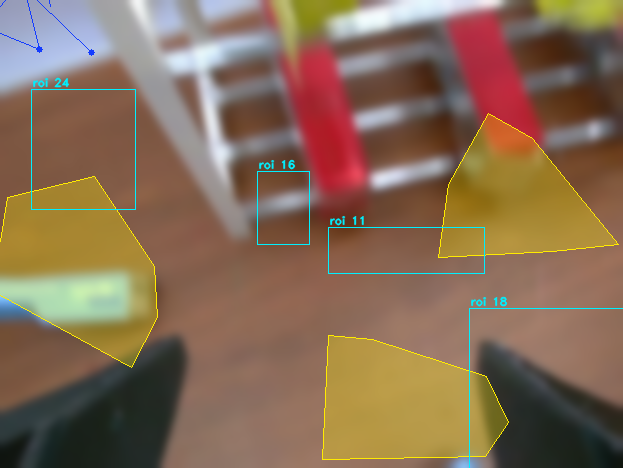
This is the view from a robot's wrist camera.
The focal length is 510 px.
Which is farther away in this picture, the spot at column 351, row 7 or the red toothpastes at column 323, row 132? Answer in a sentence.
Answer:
The red toothpastes at column 323, row 132 sit farther back.
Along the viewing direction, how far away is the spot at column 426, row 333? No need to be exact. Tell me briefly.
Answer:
Close to 37 centimetres.
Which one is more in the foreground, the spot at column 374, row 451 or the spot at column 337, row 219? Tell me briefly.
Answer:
Closer: the spot at column 374, row 451
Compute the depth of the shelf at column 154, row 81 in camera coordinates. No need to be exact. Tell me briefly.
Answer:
Depth: 25 centimetres.
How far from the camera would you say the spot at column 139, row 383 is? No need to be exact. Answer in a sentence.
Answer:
The camera is 12 centimetres from the spot at column 139, row 383.
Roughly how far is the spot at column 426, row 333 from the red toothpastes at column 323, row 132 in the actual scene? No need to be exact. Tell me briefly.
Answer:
Approximately 17 centimetres.
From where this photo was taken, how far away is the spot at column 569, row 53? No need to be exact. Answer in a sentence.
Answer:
It's about 46 centimetres away.
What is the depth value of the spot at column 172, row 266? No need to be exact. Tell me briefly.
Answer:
Close to 42 centimetres.
